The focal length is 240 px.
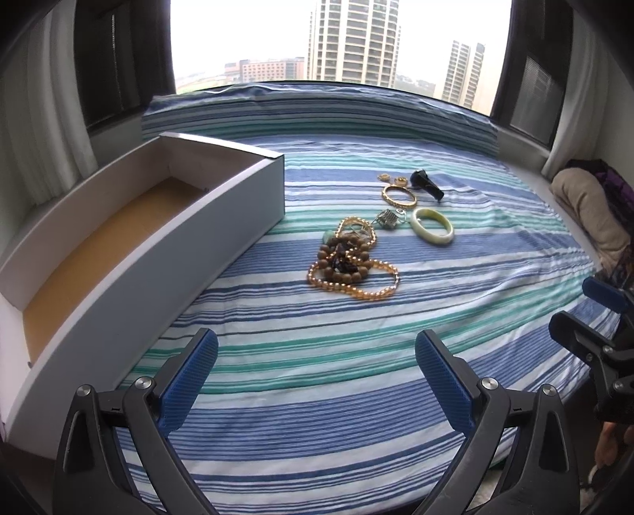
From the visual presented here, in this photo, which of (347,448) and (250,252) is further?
(250,252)

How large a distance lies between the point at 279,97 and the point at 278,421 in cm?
68.2

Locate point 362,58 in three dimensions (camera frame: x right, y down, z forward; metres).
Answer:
(0.161, -0.687, 0.598)

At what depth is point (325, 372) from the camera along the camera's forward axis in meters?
0.21

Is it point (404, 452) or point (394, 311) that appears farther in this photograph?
point (394, 311)

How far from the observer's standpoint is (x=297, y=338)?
0.23 m

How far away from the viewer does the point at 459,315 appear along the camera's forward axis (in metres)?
0.25

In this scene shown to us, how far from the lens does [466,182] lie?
49.3 centimetres

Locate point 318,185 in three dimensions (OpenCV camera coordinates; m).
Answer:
(0.006, -0.138, 0.421)

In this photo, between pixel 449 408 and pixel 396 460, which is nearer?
pixel 449 408

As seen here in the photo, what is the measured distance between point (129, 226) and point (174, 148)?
165 mm

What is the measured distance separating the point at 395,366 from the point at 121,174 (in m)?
0.53

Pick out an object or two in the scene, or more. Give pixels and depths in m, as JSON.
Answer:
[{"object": "white box", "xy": [131, 254], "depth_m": 0.166}, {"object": "striped bedspread", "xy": [317, 396], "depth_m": 0.197}]

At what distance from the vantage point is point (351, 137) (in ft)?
1.97

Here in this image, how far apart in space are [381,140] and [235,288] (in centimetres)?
57.4

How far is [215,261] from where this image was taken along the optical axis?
0.26 m

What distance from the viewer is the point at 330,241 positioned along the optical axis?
12.13 inches

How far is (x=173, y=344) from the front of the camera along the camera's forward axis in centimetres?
21.6
